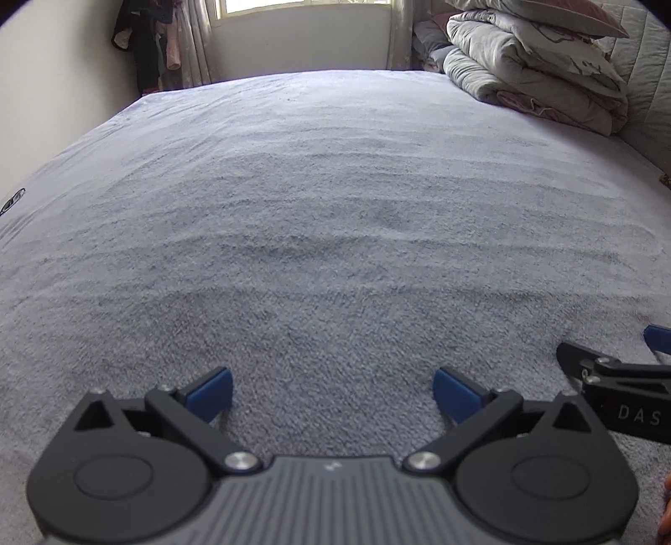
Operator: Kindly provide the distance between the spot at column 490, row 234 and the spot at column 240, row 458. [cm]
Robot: ~24.1 cm
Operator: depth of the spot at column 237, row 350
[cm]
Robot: I'd estimate 16.2 cm.
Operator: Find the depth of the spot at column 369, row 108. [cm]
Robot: Maybe 53.4 cm.
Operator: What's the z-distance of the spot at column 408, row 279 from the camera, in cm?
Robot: Depth: 19.4 cm.
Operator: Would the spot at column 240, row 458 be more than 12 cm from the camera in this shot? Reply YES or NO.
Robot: NO
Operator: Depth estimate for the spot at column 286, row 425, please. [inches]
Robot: I'd say 5.2 in.
